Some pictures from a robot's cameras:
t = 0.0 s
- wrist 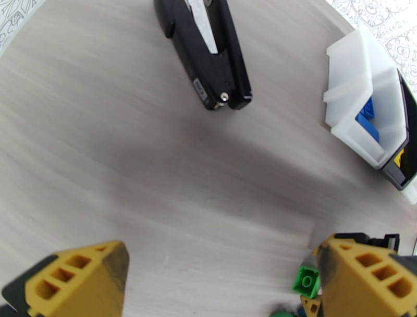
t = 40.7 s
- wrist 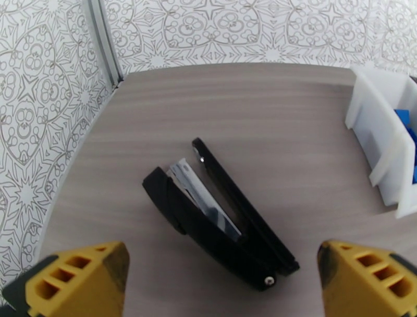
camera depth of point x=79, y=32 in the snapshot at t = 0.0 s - 150 millimetres
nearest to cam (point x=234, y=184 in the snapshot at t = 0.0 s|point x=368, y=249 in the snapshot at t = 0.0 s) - point x=368, y=249 in the snapshot at t = 0.0 s
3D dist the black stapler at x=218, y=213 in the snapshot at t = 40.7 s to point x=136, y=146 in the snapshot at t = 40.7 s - 151 millimetres
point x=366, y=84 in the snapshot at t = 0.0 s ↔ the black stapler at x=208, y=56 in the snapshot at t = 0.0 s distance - 166 millimetres
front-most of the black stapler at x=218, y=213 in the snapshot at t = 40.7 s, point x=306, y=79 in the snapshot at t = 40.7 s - the black stapler at x=218, y=213 in the snapshot at t = 40.7 s
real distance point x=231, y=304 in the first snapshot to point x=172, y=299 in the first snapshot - 58 millimetres
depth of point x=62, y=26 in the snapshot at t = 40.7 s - 262 millimetres
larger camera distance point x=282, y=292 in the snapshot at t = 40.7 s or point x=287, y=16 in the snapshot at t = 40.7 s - point x=287, y=16 in the snapshot at t = 40.7 s
